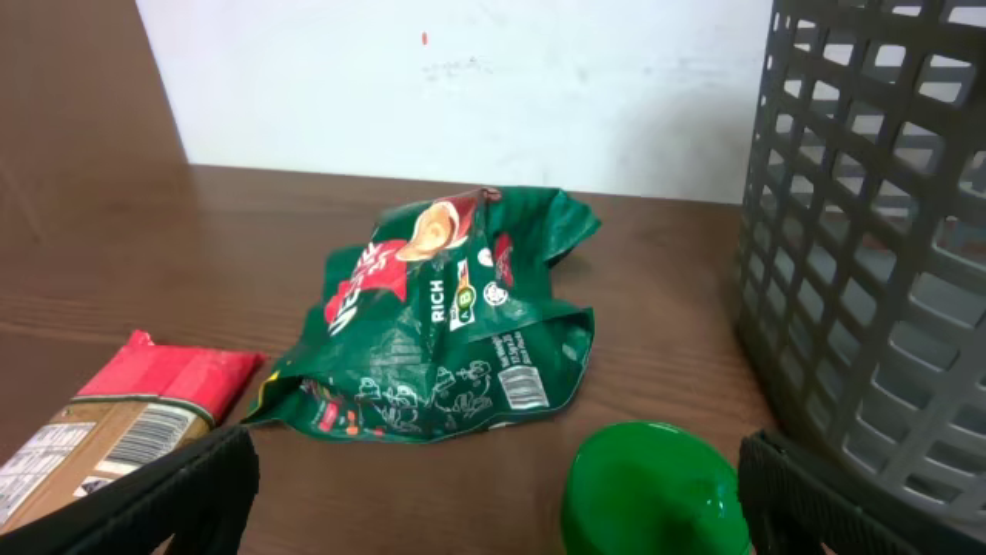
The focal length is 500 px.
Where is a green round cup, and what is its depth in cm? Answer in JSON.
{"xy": [655, 494], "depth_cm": 18.3}
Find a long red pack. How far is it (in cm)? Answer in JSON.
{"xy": [131, 409], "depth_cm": 28.3}
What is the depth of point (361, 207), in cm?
57.8
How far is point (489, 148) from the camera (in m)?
0.609
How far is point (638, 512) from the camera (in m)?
0.178
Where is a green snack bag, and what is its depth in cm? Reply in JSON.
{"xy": [439, 324], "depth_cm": 27.7}
